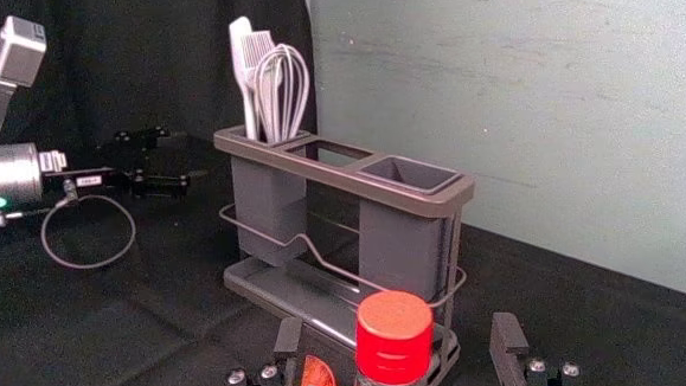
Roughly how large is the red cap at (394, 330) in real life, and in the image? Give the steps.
Actual size ≈ 3.4 cm
Edge pixels: (394, 291), (394, 385)
Size in the image = 385 - 291 = 94 px
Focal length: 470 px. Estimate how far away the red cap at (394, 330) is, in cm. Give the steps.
Distance from the camera = focal length × actual size / size in the image = 470 × 3.4 / 94 = 17.0 cm
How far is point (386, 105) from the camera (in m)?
0.994
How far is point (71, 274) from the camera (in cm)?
48.4
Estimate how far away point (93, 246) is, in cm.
53.6
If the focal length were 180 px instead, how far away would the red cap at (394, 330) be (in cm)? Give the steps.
Distance from the camera = focal length × actual size / size in the image = 180 × 3.4 / 94 = 6.5 cm
